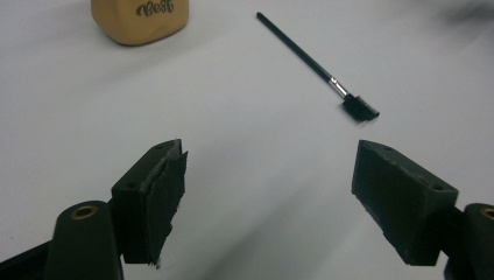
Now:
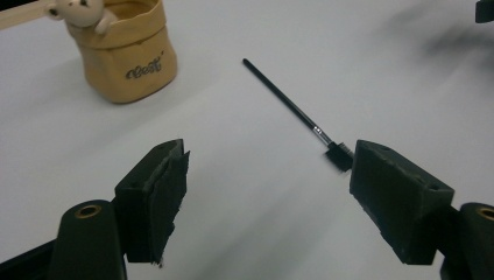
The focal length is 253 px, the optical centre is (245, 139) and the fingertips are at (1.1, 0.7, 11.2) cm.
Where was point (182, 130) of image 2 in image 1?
[190, 84]
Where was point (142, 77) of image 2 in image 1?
[153, 16]
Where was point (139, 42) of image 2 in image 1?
out of view
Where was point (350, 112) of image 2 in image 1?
[366, 69]
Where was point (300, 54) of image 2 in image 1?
[315, 12]
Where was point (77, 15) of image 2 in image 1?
out of view
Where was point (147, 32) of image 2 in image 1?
out of view
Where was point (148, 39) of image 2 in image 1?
out of view
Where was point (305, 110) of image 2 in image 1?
[321, 62]
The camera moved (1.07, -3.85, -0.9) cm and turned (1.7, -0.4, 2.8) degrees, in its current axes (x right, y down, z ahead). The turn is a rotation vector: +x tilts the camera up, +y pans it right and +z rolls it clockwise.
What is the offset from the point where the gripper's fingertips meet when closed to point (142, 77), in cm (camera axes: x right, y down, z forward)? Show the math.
In image 1: (153, 16)
Lens distortion: small
Without the rotation = (153, 16) rotated by (-1.7, 0.4, -2.8) degrees = (151, 30)
Shift in y = 30 - 77 = -47 px
Pixels from centre = 30 - 139 = -109 px
Depth = (focal length * move down - pixels from centre * move ahead) / shift = (253 * (-3.85) - (-109) * (-0.9)) / (-47) = (-974.05 - 98.1) / (-47) = -1072.15 / (-47) = 22.8 cm
Right of the camera = (x - centre x) * depth / focal length = (142 - 245) * 22.8 / 253 = -9.3 cm
Down from the camera = (y - centre y) * depth / focal length = (77 - 139) * 22.8 / 253 = -5.6 cm
Offset = (right, down, depth) - fingertips = (-9.3, -5.6, 22.8) - (1.1, 0.7, 11.2) = (-10.4, -6.3, 11.6) cm
Is that point where the fingertips would close? no
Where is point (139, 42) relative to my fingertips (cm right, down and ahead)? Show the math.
In image 1: out of view, so can't triangulate
Estimated depth ~ 20.1 cm
Right of the camera = (x - centre x) * depth / focal length = (139 - 245) * 20.1 / 253 = -8.4 cm
Down from the camera = (y - centre y) * depth / focal length = (42 - 139) * 20.1 / 253 = -7.7 cm
Offset = (right, down, depth) - fingertips = (-8.4, -7.7, 20.1) - (1.1, 0.7, 11.2) = (-9.5, -8.4, 8.9) cm
Is that point where the fingertips would close? no
